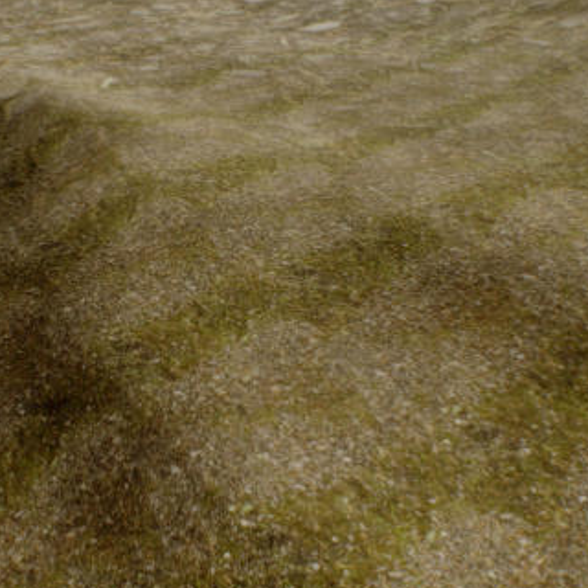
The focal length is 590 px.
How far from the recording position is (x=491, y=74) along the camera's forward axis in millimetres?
16417

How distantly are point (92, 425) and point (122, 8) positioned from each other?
20633 millimetres

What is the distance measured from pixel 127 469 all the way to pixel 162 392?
1024 mm

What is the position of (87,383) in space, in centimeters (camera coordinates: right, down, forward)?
(-283, 121, 778)

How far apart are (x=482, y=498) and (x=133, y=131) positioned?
31.4 feet

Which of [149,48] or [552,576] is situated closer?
[552,576]

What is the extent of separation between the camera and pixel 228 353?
8.14 meters

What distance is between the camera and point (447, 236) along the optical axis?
10252 mm

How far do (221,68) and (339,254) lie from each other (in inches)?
393

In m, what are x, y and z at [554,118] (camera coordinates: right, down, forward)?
(5.73, -3.97, 13.88)

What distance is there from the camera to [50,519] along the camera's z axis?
679 centimetres

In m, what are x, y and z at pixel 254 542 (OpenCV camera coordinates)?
(-0.44, 2.54, 6.19)

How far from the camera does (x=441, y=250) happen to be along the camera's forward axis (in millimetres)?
10051

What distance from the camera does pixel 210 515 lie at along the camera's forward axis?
6432 mm

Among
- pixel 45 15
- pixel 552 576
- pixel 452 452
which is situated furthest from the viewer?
pixel 45 15

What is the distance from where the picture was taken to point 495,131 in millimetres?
13540

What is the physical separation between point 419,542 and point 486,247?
5166mm

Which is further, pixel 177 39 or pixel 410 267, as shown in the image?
pixel 177 39

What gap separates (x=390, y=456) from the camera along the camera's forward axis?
7.42 meters

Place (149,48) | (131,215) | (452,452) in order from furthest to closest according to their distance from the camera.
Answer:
(149,48), (131,215), (452,452)

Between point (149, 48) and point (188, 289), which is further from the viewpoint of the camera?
point (149, 48)

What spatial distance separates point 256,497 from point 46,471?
274cm

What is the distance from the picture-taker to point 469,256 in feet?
32.6
